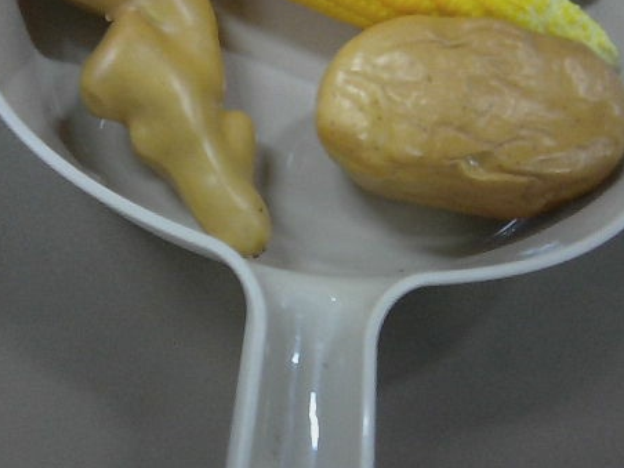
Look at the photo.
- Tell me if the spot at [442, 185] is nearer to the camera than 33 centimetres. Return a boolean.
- True
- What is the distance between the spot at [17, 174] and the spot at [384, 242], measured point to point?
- 12.7 centimetres
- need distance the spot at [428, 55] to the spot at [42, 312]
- 14.5 centimetres
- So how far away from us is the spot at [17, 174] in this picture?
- 21.1 centimetres
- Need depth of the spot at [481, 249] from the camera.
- 22.4 centimetres
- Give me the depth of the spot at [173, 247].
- 21.5 centimetres
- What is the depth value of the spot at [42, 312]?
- 20.3 centimetres
